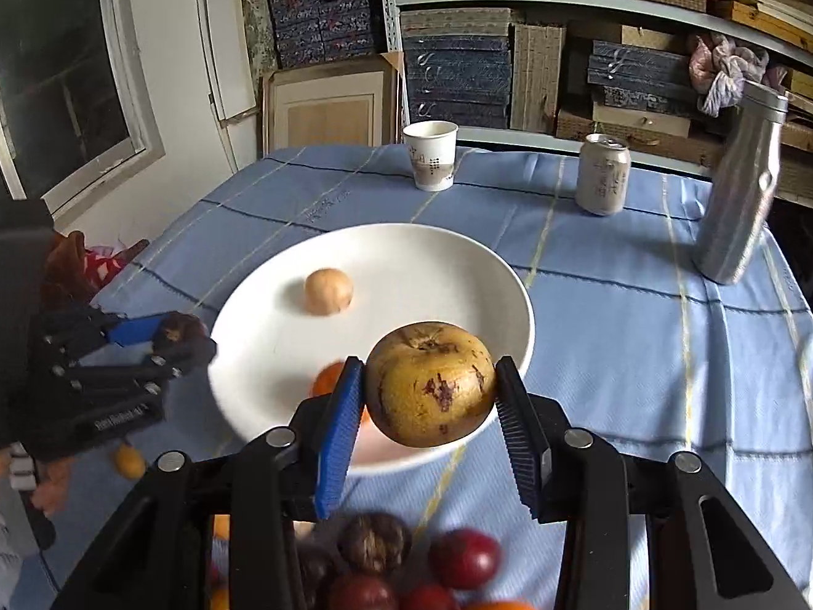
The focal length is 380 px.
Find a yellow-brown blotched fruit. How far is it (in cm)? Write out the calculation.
Position in the image: (430, 383)
Opposite edges: (365, 392), (495, 376)
Span in the image = sqrt((495 - 365)^2 + (392 - 376)^2) = 131 px
True span: about 3.8 cm
Distance from the camera = focal length * true span / span in the image = 380 * 3.8 / 131 = 11.0 cm
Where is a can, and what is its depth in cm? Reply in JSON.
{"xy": [605, 157], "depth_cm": 38.7}
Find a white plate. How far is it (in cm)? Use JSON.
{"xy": [410, 271], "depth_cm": 36.0}
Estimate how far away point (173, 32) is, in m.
0.951
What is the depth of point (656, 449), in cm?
20.3
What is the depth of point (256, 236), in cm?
45.4
